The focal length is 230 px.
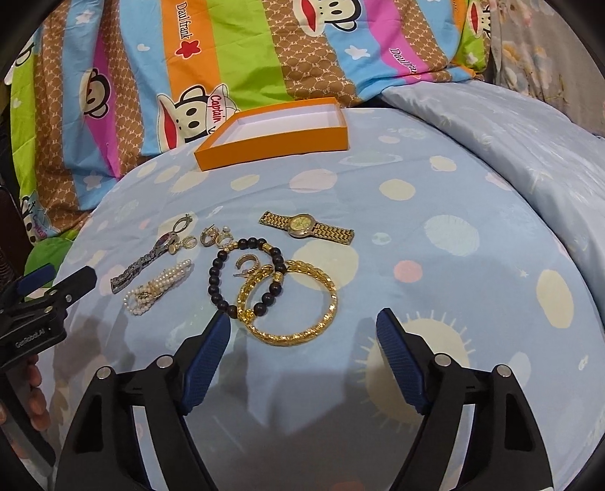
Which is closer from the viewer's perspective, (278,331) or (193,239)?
(278,331)

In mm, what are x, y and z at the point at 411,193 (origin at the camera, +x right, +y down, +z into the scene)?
(99, -55, 195)

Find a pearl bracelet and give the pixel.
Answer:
(159, 289)

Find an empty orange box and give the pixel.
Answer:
[272, 145]

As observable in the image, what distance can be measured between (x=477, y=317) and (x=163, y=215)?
1.037ft

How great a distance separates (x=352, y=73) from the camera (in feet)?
1.38

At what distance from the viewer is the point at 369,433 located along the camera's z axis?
0.286ft

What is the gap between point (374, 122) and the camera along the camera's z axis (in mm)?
335

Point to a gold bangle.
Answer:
[298,337]

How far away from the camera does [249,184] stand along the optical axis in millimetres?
245

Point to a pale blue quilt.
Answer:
(529, 132)

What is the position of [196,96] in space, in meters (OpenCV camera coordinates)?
(-0.258, -0.380, 0.430)

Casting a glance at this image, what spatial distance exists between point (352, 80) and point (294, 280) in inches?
19.12

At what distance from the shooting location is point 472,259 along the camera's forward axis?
0.14m

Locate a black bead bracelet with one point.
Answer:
[215, 279]

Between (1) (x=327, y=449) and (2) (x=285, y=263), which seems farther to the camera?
(2) (x=285, y=263)

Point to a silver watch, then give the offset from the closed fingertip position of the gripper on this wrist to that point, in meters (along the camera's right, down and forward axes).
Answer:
(143, 260), offset (-0.157, -0.030, 0.061)

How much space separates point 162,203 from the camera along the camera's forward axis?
0.866 feet

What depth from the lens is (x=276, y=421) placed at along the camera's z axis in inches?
3.84

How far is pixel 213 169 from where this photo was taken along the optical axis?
0.964 ft

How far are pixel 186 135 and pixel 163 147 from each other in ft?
0.24

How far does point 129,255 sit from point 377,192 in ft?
0.87

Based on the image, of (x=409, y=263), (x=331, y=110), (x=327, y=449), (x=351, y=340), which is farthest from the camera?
(x=331, y=110)
